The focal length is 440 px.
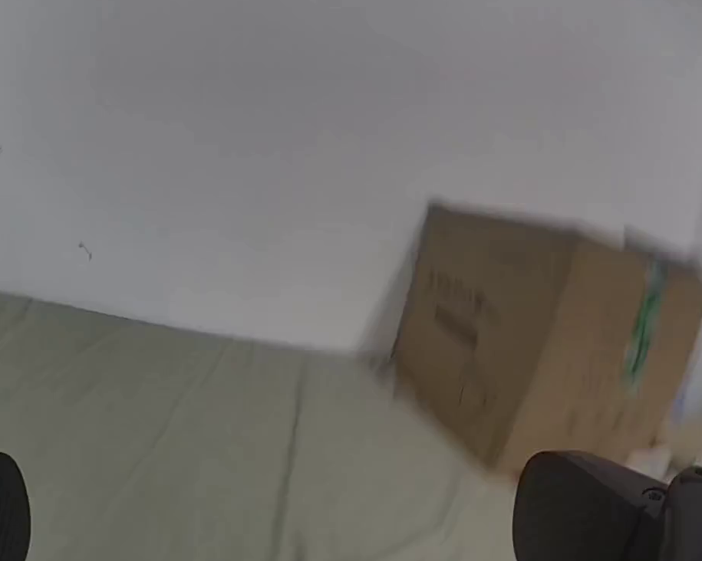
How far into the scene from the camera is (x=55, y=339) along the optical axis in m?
0.835

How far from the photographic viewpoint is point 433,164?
48.65 inches

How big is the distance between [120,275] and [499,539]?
1057mm

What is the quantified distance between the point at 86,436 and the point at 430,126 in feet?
3.722

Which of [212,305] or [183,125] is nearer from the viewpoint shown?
[183,125]

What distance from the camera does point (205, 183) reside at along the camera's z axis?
1067 mm

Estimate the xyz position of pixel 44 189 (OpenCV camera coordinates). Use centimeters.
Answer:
(-80.4, -23.7, 93.7)

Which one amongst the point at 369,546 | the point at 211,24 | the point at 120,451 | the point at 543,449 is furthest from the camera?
the point at 211,24

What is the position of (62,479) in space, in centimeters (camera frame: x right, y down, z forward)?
(-37.2, 27.9, 45.8)

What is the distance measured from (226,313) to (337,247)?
35.9 centimetres

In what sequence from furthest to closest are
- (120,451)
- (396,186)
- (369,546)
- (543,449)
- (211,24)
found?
(396,186), (211,24), (543,449), (120,451), (369,546)

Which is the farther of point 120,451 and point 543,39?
point 543,39

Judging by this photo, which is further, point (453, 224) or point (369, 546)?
point (453, 224)

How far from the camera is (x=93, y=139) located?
0.948 metres

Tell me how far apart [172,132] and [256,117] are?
8.87 inches

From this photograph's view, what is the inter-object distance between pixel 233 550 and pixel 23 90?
1.174 meters

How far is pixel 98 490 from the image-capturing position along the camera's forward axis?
0.463 meters

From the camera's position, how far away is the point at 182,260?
43.34 inches

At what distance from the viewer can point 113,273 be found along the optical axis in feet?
3.450

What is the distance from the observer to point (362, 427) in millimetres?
773

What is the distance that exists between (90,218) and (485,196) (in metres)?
1.150

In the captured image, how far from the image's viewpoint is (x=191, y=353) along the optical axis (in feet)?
3.080

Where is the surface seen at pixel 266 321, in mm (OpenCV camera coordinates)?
(-236, 117, 1213)
